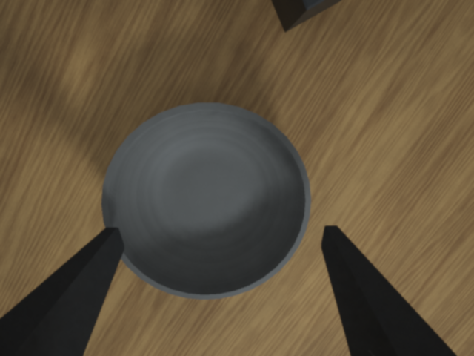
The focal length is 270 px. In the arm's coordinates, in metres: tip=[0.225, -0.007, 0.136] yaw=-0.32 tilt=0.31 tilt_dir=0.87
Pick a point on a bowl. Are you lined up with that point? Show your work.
Bowl: pixel (207, 200)
Spot straight below the gripper: (218, 208)
Gap right in the image ~ -0.007 m
Gap up in the image ~ 0.005 m
Image right, in the arm's axes = (cos(yaw), sin(yaw)) = (cos(-0.32), sin(-0.32)) = (0.949, -0.315)
Image up, in the arm's axes = (-sin(yaw), cos(yaw)) = (0.315, 0.949)
Move = gap right * image right + gap up * image up = -0.007 * (0.949, -0.315) + 0.005 * (0.315, 0.949) = (-0.005, 0.007) m
Goal = tip + move = (0.225, -0.007) + (-0.005, 0.007) = (0.220, 0.000) m
Distance to move = sqrt((-0.005)**2 + 0.007**2) = 0.009 m
Lined up (within 0.02 m)? 0.009 < 0.02, so yes
